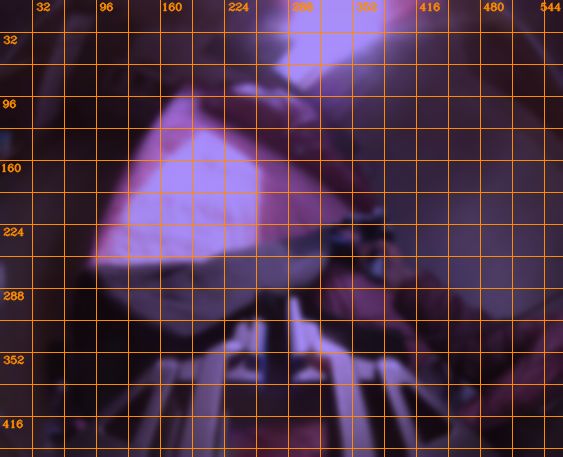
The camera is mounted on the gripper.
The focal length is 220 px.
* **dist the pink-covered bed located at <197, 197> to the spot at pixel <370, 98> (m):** 2.18
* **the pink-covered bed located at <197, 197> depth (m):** 0.41
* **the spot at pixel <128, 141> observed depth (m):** 1.01
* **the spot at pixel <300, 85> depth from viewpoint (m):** 1.54
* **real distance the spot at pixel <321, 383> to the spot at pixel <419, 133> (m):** 2.79
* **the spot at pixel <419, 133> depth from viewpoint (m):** 1.88
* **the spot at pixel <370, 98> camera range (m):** 1.70
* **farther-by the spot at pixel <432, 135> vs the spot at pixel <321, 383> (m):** 1.70
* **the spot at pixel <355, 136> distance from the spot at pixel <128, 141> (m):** 2.13
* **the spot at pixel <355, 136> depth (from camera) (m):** 2.06
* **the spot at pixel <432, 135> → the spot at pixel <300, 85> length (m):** 1.58
